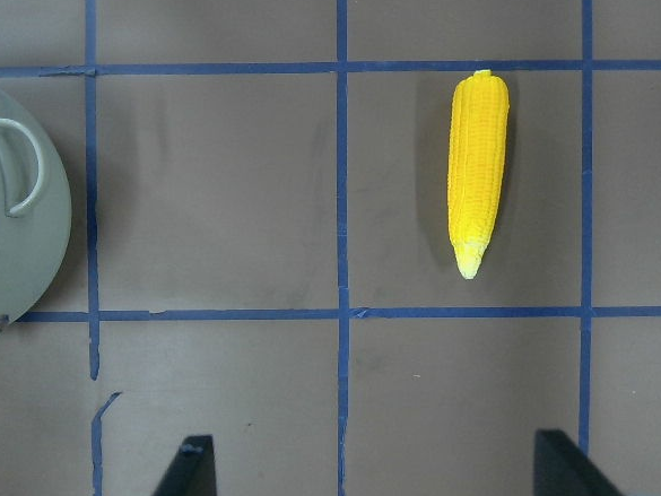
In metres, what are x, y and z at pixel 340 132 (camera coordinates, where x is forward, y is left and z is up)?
(0.509, -0.010, 0.111)

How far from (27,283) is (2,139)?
0.393ft

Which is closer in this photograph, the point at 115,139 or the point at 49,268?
the point at 49,268

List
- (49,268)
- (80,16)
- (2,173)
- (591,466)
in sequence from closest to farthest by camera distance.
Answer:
1. (591,466)
2. (2,173)
3. (49,268)
4. (80,16)

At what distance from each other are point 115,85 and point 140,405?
31.3 centimetres

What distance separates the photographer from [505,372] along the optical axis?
1.692 feet

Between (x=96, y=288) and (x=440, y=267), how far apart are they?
33.7cm

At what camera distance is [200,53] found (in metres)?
0.506

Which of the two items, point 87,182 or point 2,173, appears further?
point 87,182

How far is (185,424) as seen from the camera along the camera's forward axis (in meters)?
0.518

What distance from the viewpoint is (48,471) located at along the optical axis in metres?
0.519

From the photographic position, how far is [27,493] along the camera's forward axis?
520 mm

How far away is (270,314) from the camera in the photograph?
0.514m

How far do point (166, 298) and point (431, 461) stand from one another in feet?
1.008

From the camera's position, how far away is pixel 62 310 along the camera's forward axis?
514mm

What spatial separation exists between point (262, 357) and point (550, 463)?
40.5 centimetres

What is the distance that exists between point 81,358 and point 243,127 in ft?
0.911

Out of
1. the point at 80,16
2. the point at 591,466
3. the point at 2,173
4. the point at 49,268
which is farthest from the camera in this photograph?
the point at 80,16

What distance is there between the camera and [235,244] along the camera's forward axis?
51.2 cm

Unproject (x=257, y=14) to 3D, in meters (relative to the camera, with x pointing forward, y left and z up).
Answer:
(0.505, 0.070, 0.224)

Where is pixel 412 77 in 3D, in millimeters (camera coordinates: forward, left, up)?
(507, -79, 164)

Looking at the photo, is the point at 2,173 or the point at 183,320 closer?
the point at 2,173

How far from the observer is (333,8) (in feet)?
1.657
